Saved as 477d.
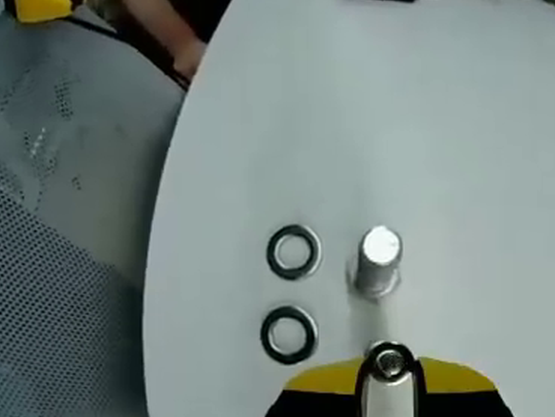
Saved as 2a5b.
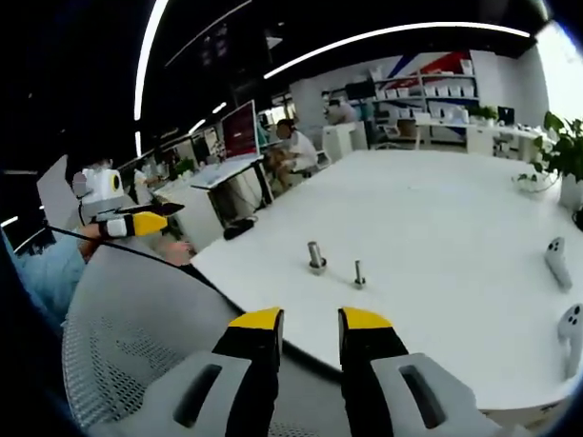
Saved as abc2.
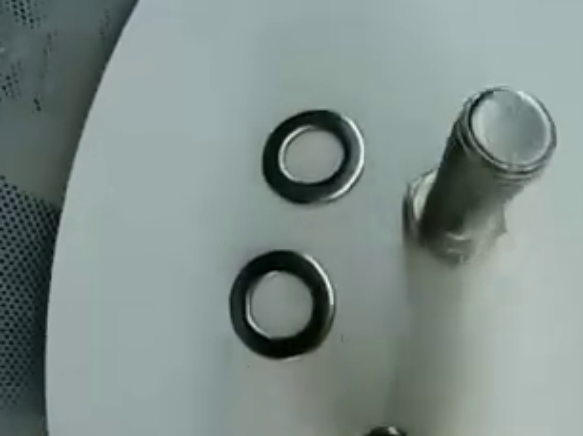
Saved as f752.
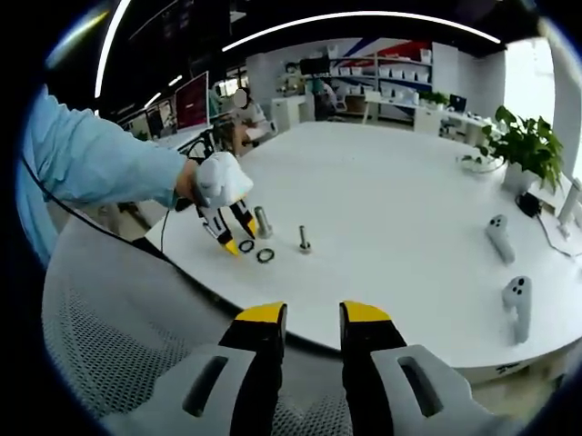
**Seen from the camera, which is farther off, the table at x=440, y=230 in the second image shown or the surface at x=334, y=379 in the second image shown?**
table at x=440, y=230 in the second image shown

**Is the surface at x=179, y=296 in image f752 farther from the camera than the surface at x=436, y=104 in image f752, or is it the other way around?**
surface at x=436, y=104 in image f752

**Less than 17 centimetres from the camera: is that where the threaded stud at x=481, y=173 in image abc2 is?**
yes

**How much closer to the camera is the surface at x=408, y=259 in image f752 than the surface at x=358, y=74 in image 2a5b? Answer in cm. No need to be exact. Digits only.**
413

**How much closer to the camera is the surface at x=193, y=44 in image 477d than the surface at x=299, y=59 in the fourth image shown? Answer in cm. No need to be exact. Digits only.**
369

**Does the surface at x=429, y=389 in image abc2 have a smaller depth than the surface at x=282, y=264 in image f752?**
yes

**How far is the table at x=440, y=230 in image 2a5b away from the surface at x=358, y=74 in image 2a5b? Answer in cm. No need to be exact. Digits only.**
601

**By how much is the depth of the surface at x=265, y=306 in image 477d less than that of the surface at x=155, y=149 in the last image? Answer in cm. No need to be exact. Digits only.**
3

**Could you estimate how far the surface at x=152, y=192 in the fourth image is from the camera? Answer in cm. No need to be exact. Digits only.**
24

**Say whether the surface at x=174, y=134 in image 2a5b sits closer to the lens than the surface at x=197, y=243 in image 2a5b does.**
no

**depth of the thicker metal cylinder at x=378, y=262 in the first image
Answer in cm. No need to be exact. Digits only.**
12

